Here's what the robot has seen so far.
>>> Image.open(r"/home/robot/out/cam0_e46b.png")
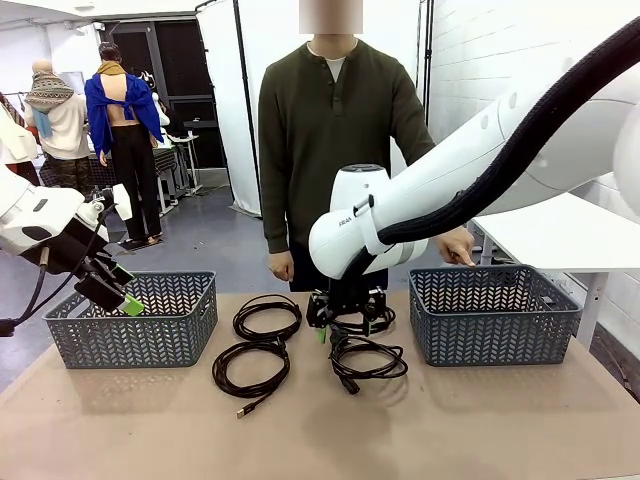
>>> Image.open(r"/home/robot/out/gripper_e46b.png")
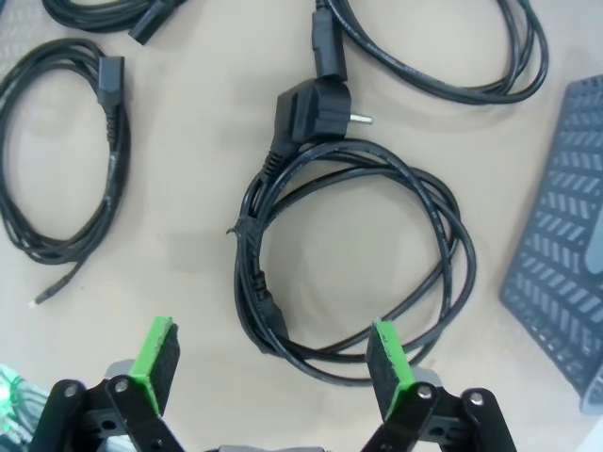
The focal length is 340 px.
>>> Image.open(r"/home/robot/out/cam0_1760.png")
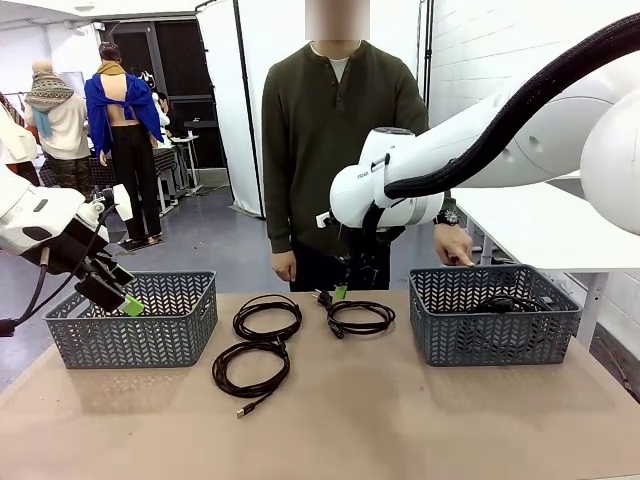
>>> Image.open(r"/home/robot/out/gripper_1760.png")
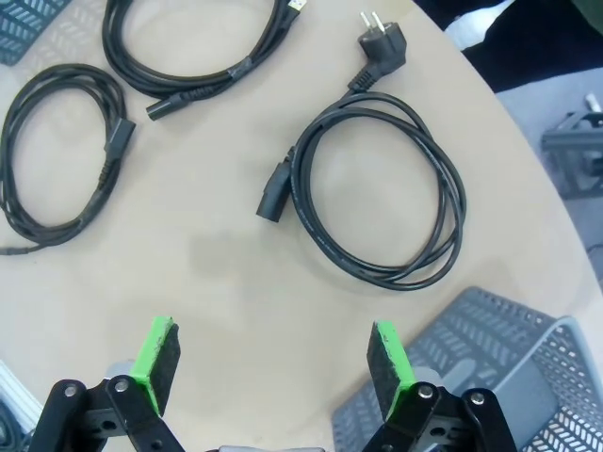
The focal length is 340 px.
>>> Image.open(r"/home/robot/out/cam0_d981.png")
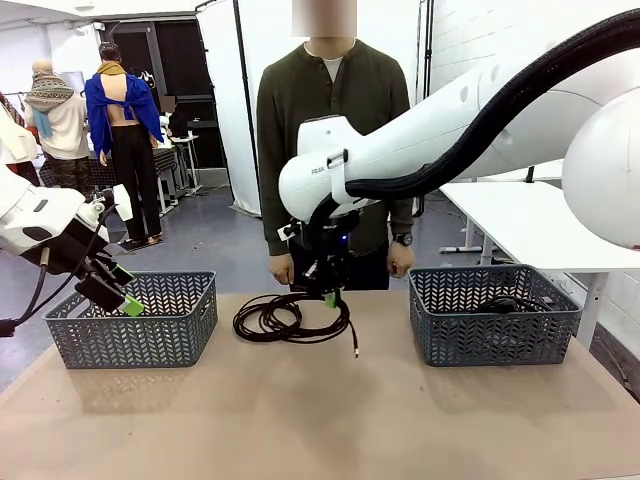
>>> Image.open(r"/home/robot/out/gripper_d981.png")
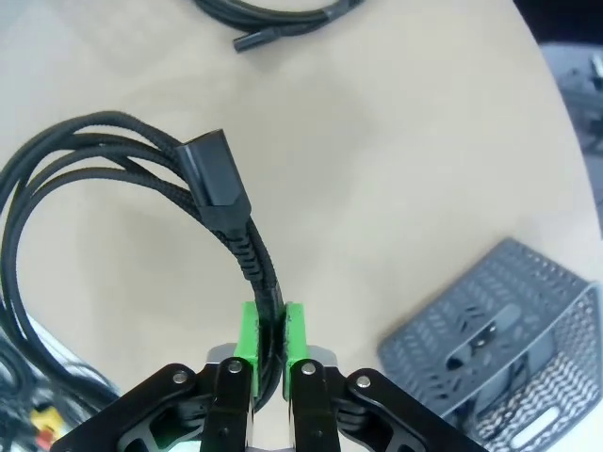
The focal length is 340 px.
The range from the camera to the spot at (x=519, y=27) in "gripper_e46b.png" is 19 centimeters.
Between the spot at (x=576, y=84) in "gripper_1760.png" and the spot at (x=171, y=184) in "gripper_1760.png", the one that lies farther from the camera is the spot at (x=576, y=84) in "gripper_1760.png".
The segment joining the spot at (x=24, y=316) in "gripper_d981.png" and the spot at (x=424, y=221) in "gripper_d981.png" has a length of 31 centimeters.
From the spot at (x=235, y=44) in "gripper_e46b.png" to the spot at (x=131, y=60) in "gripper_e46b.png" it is 7 centimeters.
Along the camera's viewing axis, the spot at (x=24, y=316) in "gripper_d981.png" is 12 centimeters out.
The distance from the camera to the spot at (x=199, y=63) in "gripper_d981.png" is 24 centimeters.
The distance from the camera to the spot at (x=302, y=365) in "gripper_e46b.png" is 21 centimeters.
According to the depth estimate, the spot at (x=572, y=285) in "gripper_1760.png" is 31 centimeters from the camera.
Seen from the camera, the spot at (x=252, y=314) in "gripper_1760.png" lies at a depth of 29 centimeters.
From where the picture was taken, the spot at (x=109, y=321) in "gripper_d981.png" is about 31 centimeters away.
